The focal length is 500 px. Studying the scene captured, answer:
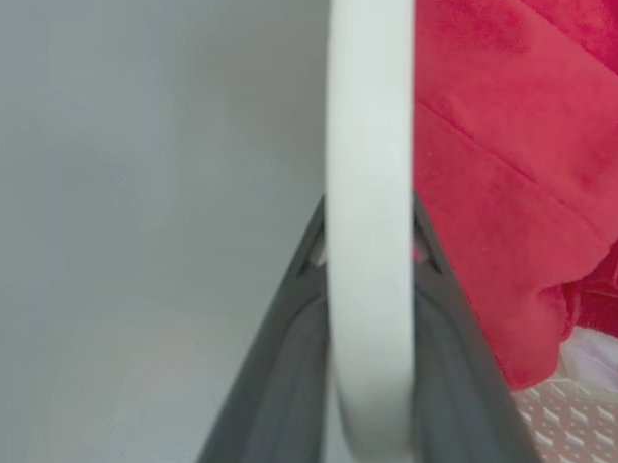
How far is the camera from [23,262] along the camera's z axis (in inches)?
7.62

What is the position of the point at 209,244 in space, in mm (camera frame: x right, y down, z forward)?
(-39, 4, 200)

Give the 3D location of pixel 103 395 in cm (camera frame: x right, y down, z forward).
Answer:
(-7.8, 6.2, 20.1)

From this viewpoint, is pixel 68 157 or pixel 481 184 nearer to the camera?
pixel 481 184

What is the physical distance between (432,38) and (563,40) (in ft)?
0.12

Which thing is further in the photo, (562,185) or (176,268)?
(176,268)

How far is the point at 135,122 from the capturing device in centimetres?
19.4

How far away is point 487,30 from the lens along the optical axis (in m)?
0.13

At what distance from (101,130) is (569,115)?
16.5cm

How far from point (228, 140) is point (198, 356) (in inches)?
3.39

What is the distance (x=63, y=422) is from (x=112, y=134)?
0.11m

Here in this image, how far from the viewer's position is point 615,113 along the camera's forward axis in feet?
0.42

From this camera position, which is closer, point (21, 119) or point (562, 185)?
point (562, 185)

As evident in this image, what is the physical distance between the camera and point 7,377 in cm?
19.6

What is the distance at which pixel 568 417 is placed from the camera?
0.19 m

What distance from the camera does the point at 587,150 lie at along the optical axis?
0.12 meters

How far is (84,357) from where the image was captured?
0.20 meters

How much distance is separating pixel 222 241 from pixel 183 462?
0.09 m

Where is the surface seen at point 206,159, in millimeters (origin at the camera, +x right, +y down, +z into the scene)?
(-40, -29, 198)

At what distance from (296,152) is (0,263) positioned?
0.12 metres

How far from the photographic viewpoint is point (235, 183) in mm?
200
